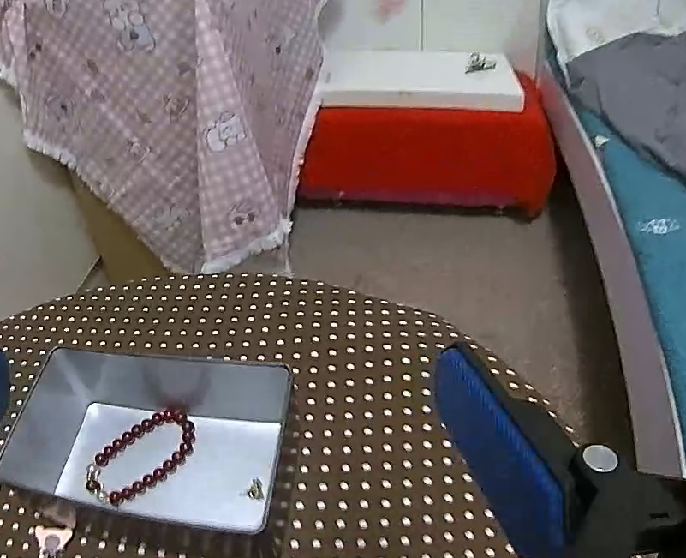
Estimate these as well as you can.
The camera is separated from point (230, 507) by 0.277 m.
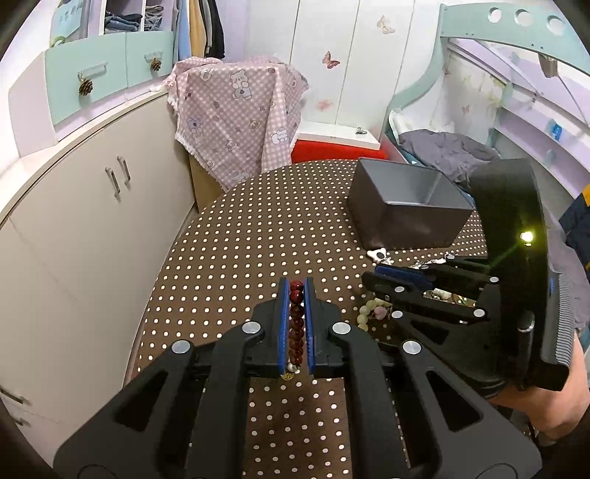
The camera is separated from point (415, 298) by 0.130 m.
